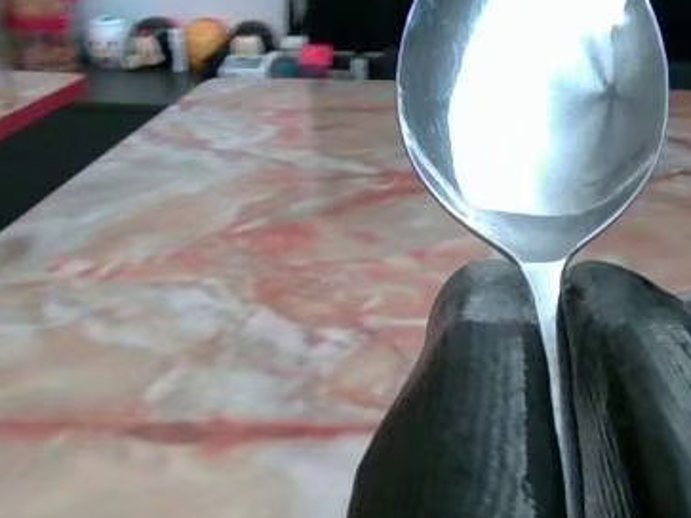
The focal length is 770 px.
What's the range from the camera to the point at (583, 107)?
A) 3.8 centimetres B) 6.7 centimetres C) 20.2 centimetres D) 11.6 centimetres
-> D) 11.6 centimetres
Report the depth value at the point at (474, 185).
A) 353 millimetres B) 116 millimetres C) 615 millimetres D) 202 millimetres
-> B) 116 millimetres
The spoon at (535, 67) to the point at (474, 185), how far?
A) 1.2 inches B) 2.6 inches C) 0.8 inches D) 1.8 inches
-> C) 0.8 inches
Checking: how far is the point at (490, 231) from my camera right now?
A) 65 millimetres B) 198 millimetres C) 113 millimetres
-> C) 113 millimetres
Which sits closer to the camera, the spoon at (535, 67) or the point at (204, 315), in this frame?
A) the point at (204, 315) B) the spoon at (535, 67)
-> B) the spoon at (535, 67)
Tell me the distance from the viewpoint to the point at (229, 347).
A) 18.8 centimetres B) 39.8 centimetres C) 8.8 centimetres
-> B) 39.8 centimetres
